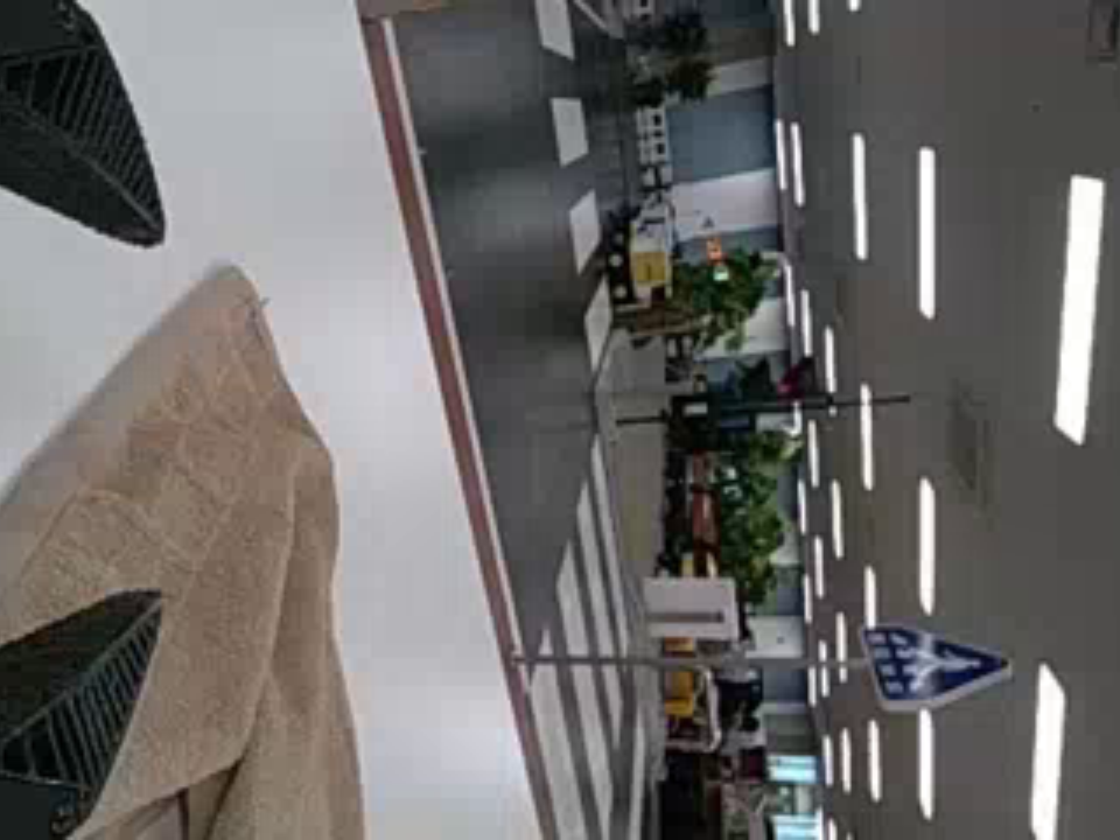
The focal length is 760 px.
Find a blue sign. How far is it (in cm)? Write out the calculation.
Pixel: (929, 670)
Edge pixels: (871, 672), (988, 650)
Apparent span = √((988 − 871)² + (672 − 650)²) = 119 px
True span ≈ 47.5 cm
Distance = focal length × true span / apparent span = 760 × 47.5 / 119 = 303.4 cm
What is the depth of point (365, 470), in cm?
49.7
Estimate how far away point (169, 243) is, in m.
0.34
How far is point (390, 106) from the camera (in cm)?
278.6
